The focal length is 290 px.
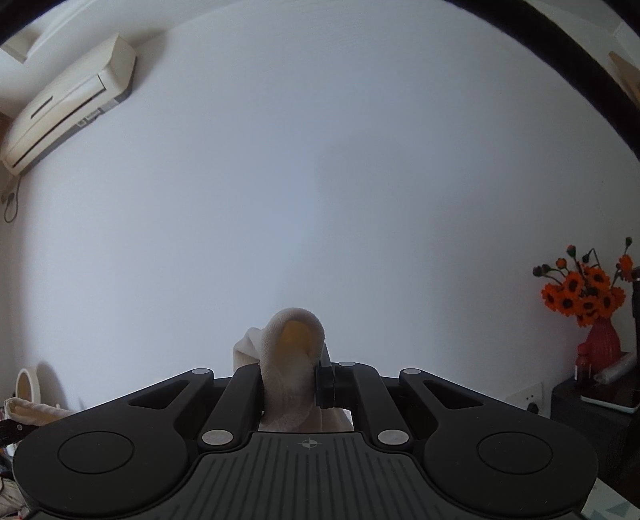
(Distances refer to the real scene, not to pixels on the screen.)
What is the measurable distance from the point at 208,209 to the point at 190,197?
7.1 centimetres

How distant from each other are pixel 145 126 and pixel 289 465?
3.467 feet

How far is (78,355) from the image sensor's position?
774 millimetres

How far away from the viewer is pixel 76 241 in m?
0.798

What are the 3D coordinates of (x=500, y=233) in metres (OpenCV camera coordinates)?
(0.481, -0.110, 0.632)

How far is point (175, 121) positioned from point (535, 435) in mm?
1008

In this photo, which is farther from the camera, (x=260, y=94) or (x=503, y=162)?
(x=260, y=94)

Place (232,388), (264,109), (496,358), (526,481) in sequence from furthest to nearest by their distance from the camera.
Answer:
(264,109)
(496,358)
(232,388)
(526,481)

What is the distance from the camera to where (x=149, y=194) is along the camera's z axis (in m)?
0.768

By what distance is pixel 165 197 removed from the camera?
0.759 m

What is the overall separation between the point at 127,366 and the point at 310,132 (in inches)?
32.88

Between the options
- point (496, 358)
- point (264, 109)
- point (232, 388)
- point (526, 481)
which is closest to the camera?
point (526, 481)

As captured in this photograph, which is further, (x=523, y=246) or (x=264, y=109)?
(x=264, y=109)

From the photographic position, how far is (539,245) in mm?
612

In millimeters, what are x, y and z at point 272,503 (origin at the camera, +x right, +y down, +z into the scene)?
(-6, 37, 39)

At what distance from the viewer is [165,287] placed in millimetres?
742

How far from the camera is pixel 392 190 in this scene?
67.5 cm

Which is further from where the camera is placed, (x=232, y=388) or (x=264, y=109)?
(x=264, y=109)

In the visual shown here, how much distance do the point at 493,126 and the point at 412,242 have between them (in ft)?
1.446

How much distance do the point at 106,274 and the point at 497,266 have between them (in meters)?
1.089

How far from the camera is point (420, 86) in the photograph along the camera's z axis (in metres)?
0.676

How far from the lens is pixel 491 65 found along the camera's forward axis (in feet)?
2.143

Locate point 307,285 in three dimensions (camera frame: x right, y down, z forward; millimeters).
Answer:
(1, 19, 691)
